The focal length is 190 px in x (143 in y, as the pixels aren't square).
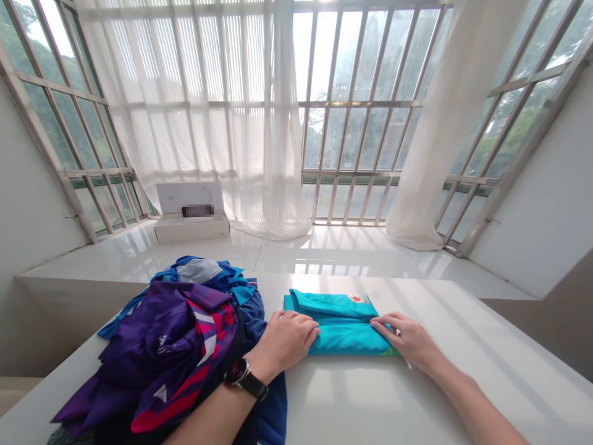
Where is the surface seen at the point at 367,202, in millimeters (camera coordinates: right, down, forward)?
(437, -165, 1245)

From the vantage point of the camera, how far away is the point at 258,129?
0.928 meters

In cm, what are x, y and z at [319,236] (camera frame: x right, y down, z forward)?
(15.2, 11.9, 129.8)

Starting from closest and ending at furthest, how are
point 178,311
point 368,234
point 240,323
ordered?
point 178,311 → point 240,323 → point 368,234

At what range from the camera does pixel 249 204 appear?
1100 mm

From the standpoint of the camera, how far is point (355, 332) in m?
0.403

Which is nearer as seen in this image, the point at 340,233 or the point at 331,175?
the point at 331,175

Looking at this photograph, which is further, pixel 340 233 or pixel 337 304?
pixel 340 233

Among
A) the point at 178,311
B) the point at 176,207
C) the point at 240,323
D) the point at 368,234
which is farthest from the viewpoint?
the point at 368,234

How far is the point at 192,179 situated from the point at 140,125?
41.0 centimetres

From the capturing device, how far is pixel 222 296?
351 mm

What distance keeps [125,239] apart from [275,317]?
128.0 centimetres

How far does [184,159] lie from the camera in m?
1.028

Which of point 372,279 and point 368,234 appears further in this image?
point 368,234

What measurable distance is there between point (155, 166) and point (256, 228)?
755 mm

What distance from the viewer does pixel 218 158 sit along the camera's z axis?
1.032m

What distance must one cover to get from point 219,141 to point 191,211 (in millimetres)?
576

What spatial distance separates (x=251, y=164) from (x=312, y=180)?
1.202 ft

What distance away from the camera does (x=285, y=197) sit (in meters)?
1.094

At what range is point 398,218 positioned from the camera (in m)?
1.060

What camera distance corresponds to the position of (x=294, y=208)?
3.624 ft

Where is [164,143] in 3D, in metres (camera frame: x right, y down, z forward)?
(-0.718, -0.565, 0.968)

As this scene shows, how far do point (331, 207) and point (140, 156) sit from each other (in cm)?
116.8
